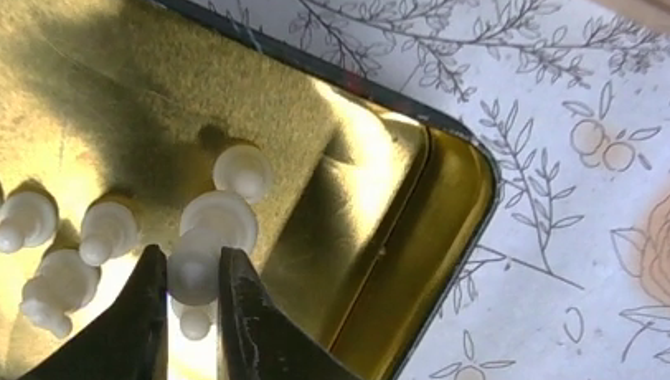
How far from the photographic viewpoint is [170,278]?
0.133 m

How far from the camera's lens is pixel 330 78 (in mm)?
144

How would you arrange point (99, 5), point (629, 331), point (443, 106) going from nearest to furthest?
point (99, 5) < point (443, 106) < point (629, 331)

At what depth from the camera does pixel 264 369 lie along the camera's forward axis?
0.084 meters

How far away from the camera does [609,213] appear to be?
8.52 inches

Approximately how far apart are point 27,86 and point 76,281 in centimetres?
5.5

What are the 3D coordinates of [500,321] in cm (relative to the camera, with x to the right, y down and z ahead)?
(4.6, 3.8, 21.9)

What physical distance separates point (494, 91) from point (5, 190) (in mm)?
137

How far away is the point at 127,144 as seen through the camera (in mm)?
188

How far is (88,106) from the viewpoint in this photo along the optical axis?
18.5 centimetres

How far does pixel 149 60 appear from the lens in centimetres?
18.4

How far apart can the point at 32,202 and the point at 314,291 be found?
0.083 metres

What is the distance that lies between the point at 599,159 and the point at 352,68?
0.073 meters

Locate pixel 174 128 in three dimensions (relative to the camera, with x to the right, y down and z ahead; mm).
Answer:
(-44, -17, 189)

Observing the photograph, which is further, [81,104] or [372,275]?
[372,275]

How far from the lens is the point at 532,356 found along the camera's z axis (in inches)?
8.77

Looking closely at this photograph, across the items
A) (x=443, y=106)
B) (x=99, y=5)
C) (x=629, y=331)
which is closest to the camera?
(x=99, y=5)

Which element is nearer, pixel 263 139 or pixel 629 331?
pixel 263 139

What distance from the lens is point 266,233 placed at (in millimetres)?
199

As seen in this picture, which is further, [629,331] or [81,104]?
[629,331]

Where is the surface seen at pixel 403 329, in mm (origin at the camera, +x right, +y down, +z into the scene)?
(14, 31, 167)

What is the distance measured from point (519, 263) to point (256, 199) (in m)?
0.078

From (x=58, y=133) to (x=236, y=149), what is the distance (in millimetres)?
49
